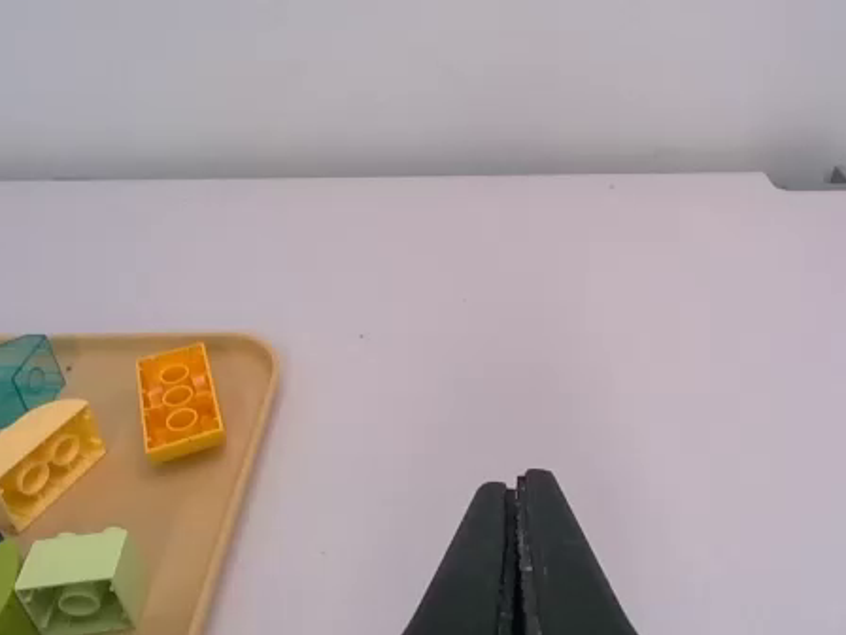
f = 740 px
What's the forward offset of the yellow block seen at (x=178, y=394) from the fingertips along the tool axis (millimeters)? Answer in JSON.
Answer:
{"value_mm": 202}
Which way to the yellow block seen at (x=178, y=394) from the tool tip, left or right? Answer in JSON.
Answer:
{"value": "left"}
